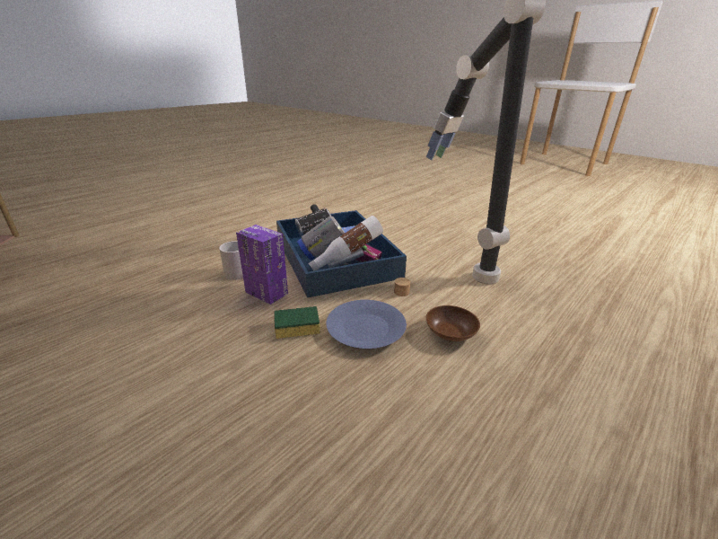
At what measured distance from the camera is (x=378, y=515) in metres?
0.552

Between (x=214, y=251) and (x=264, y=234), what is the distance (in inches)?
15.73

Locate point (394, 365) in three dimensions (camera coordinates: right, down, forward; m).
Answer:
(0.076, 0.205, 0.821)

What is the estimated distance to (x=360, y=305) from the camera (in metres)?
0.990

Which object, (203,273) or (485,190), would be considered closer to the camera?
(203,273)

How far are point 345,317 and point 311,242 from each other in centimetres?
26.4

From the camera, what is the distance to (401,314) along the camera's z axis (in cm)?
94.7

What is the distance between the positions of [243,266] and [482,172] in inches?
65.07

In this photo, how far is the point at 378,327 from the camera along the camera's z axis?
92.8 cm

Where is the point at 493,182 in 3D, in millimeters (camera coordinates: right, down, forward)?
(355, -229, 1013)

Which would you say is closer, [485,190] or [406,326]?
[406,326]

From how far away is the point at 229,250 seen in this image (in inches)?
45.22

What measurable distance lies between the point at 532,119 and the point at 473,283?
162.1 cm

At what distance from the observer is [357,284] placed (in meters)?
1.087

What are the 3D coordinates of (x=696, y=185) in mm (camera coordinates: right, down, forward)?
(1790, -445, 2026)

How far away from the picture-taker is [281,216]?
1575mm

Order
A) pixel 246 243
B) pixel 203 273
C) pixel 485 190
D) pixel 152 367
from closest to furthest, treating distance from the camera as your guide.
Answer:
pixel 152 367 → pixel 246 243 → pixel 203 273 → pixel 485 190

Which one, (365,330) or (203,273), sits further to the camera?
(203,273)

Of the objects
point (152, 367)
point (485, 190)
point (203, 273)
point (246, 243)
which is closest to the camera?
point (152, 367)

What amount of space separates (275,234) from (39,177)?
6.088 ft

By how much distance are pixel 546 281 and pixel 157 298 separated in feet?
3.627

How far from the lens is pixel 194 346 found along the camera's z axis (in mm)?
866

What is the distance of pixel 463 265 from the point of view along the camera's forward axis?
1218 millimetres
